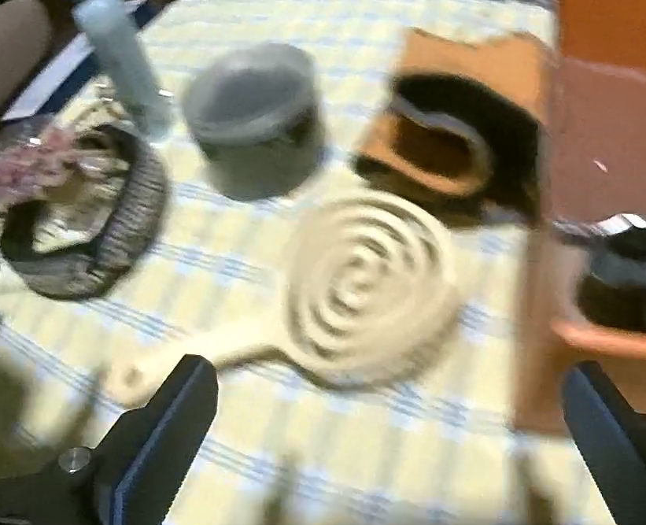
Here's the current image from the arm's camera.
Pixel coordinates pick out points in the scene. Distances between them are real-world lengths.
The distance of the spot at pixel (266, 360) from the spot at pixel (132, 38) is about 22.7 cm.
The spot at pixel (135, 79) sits 30.2 cm from the camera.
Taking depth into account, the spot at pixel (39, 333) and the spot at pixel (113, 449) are 22.6 cm apart.
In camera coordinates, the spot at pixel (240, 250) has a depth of 26.4 cm.
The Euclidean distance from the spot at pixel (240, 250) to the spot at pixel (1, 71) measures 76.8 cm.
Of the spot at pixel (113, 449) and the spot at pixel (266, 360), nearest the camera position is the spot at pixel (113, 449).
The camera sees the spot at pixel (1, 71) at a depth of 69.1 cm.
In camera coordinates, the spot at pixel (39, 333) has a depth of 25.9 cm.
